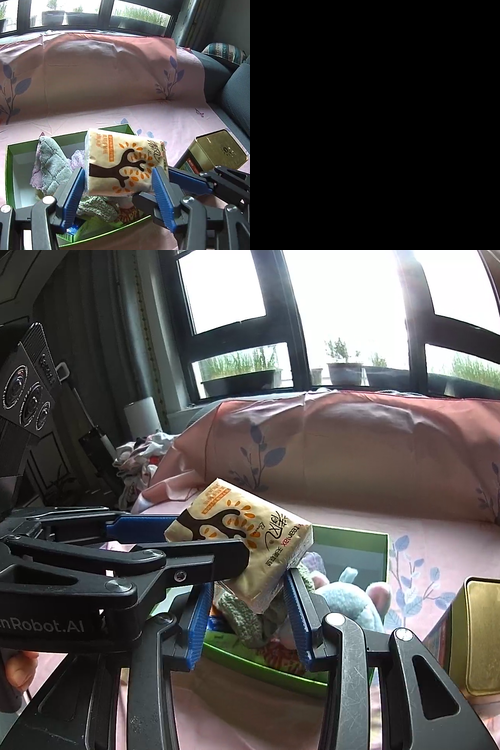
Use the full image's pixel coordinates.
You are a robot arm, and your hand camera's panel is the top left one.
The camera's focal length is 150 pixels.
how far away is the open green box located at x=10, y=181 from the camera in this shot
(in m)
~0.205 meters.
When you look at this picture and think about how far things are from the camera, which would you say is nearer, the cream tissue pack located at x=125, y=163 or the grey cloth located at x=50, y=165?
The cream tissue pack.
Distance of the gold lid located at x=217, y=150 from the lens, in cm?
~24.3 centimeters.
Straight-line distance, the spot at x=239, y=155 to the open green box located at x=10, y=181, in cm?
~44.6 centimeters.
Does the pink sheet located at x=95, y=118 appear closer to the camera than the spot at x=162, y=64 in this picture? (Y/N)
Y.
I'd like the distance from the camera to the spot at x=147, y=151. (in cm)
~13.1 centimeters.
